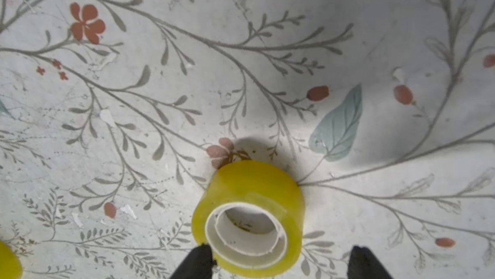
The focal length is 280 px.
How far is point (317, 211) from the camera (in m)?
0.133
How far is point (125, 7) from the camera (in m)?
0.107
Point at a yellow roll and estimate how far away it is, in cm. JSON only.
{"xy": [255, 233], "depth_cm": 14.4}
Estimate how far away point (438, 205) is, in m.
0.121
